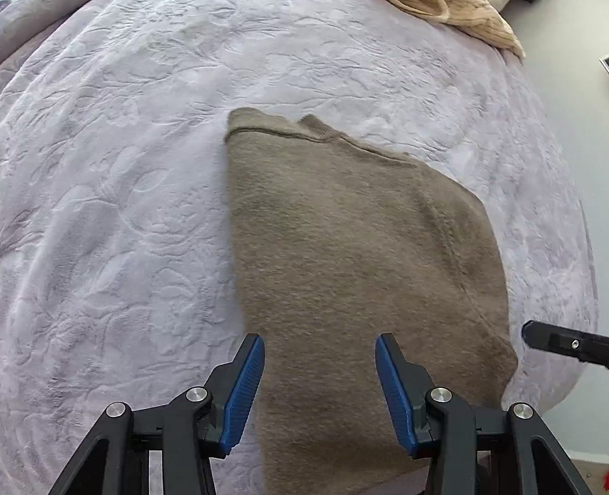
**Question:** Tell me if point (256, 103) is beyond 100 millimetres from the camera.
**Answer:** yes

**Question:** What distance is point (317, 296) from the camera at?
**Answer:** 18.3 centimetres

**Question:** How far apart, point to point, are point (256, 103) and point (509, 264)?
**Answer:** 36.0 centimetres

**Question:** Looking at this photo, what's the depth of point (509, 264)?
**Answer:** 30.3 centimetres

